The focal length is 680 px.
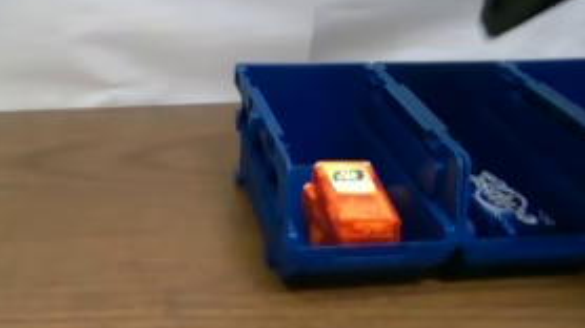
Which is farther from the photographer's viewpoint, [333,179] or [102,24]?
[102,24]

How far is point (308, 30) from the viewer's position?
0.62m

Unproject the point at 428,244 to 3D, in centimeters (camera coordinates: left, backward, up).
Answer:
(-7.2, -39.0, -4.5)

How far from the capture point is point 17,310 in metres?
0.35

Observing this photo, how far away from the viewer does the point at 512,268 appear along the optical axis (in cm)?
43.7

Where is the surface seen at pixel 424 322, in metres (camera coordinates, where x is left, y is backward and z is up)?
(-0.070, -0.385, -0.087)

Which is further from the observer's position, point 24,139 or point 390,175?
point 24,139

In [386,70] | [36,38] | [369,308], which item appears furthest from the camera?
[36,38]

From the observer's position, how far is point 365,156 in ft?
1.64

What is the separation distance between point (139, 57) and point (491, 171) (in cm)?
29.7

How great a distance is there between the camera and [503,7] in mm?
365

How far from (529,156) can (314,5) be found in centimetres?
22.5

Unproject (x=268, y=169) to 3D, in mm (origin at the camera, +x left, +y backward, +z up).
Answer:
(15, -407, -4)

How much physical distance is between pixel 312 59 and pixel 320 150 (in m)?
0.14

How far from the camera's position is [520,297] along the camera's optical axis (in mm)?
416

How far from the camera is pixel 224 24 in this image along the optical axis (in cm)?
59.4

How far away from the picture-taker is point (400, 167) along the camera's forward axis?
44.5 centimetres

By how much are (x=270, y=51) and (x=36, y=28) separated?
203mm

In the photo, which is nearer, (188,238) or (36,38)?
(188,238)

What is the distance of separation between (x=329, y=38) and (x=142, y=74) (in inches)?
6.63

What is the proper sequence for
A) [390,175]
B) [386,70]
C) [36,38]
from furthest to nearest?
[36,38] > [386,70] > [390,175]

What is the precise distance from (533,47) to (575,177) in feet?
0.90

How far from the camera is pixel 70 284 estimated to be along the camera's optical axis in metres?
0.38
